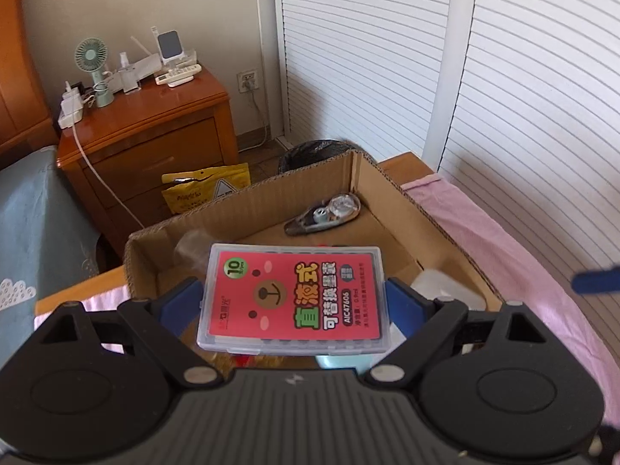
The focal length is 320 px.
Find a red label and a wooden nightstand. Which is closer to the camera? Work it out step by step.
Red label: pixel (267, 295), depth ≈ 13.6 cm
Wooden nightstand: pixel (158, 130), depth ≈ 71.6 cm
Depths: 13.6 < 71.6
Closer: red label
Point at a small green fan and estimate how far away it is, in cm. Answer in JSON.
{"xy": [92, 51], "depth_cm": 67.3}
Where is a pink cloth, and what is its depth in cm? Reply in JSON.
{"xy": [509, 266], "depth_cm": 28.7}
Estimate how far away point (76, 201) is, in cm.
71.2
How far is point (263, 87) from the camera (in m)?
1.234
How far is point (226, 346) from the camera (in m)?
0.124
